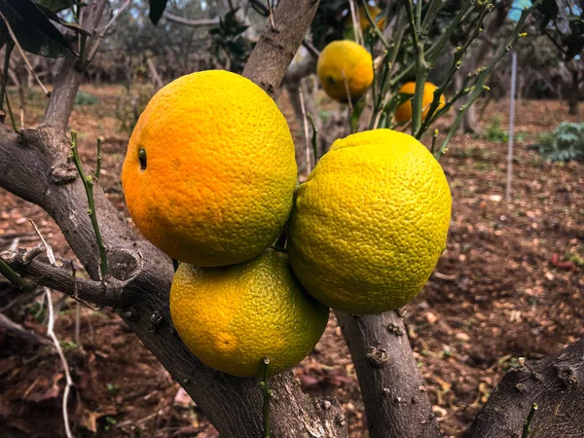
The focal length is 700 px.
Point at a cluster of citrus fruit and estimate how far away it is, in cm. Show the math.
Location: (250, 202)
Endpoints: (125, 167), (428, 275)
Size in the image = sqrt((428 - 125)^2 + (275 - 167)^2) = 322 px
Physical size ≈ 13.8 cm
Distance from the camera = focal length * physical size / size in the image = 700 * 13.8 / 322 = 30.0 cm
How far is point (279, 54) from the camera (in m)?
0.43
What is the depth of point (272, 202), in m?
0.30
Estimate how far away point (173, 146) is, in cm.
28.6
